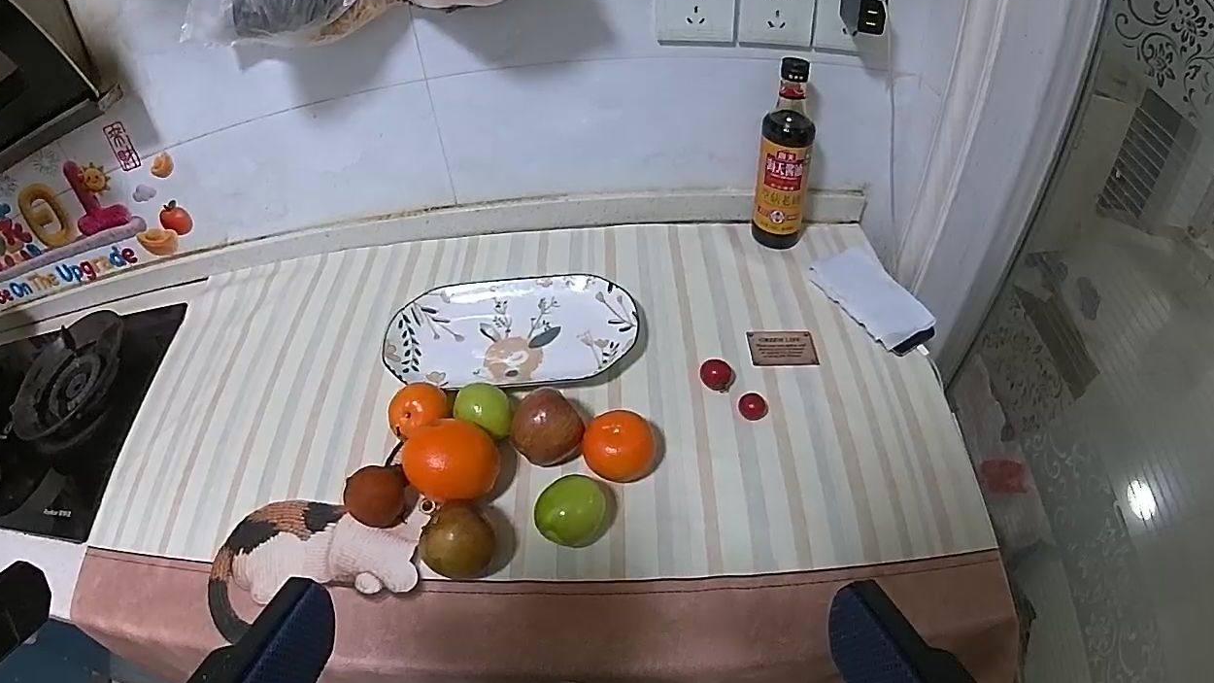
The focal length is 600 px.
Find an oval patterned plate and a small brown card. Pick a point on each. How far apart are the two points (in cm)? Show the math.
Oval patterned plate: at (554, 328), depth ≈ 64.2 cm
Small brown card: at (769, 346), depth ≈ 61.3 cm
Offset across the image ≈ 23.0 cm
Depth offset = 64.2 − 61.3 = 2.9 cm
Total distance = √(offset across the image² + depth offset²) = √(23.0² + 2.9²) = 23.2 cm
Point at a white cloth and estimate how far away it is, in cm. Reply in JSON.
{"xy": [856, 280], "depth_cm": 64.6}
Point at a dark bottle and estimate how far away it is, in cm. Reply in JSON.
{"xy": [786, 126], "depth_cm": 58.1}
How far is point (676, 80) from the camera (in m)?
0.598
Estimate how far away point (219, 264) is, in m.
0.778
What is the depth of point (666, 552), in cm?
48.9
